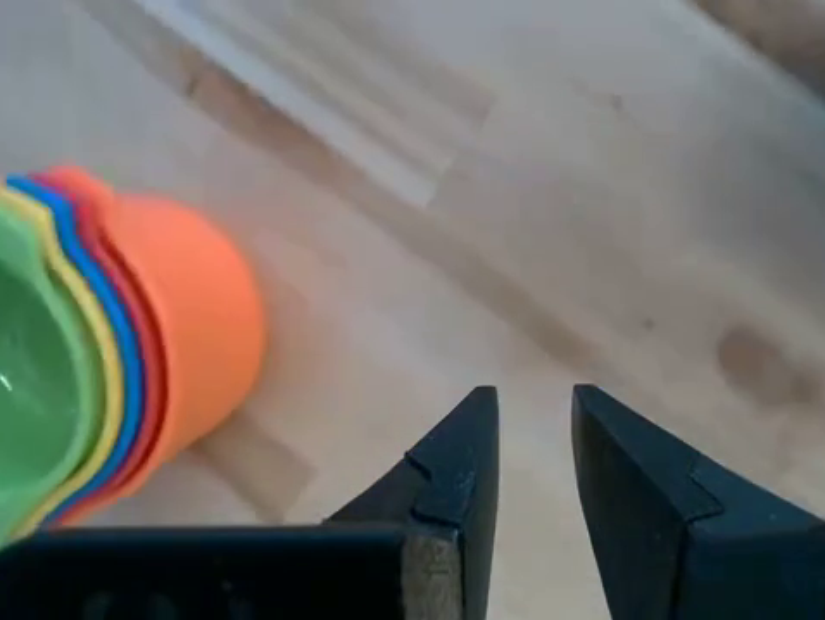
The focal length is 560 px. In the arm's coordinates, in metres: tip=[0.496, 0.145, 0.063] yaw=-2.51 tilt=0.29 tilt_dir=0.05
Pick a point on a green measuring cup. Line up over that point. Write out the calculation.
Green measuring cup: pixel (14, 387)
Going straight down, the gripper lands at: (573, 334)
Offset right in the picture ≈ -0.143 m
Offset up in the picture ≈ -0.009 m
Picture right, in the arm's axes = (cos(yaw), sin(yaw)) = (cos(-2.51), sin(-2.51)) = (-0.807, -0.590)
Picture up, in the arm's axes = (-sin(yaw), cos(yaw)) = (0.590, -0.807)
Move = offset right * picture right + offset up * picture up = -0.143 * (-0.807, -0.590) + (-0.009) * (0.590, -0.807) = (0.110, 0.092) m
New position = tip + move = (0.496, 0.145) + (0.110, 0.092) = (0.606, 0.237) m
Length of the move = sqrt(0.110^2 + 0.092^2) = 0.143 m
Lined up already (within 0.02 m)? 0.143 >= 0.02, so no
